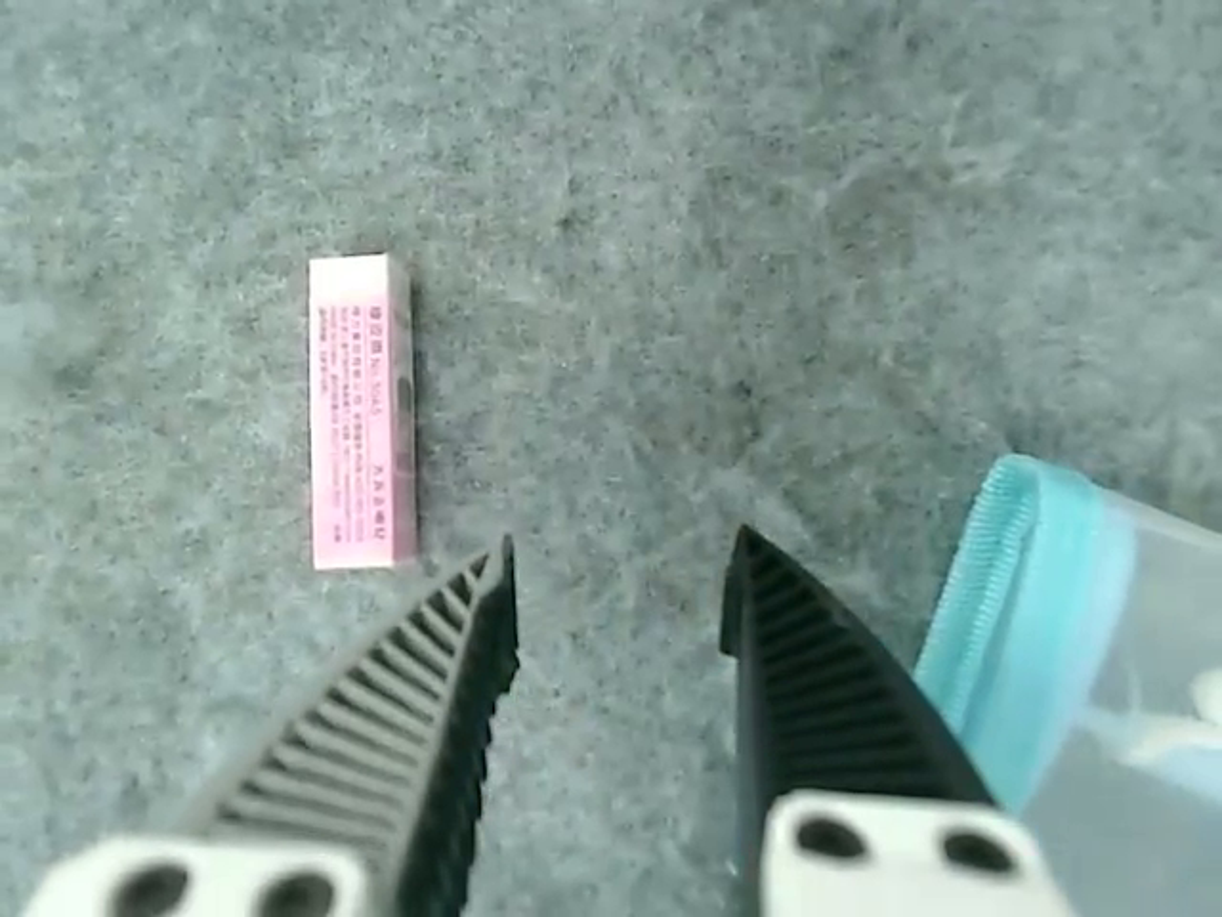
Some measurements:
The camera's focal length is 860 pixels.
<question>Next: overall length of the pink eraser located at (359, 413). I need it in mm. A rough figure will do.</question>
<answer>60mm.</answer>
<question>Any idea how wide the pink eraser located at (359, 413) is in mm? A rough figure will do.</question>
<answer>19mm.</answer>
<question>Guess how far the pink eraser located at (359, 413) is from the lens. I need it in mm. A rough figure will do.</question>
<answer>166mm.</answer>
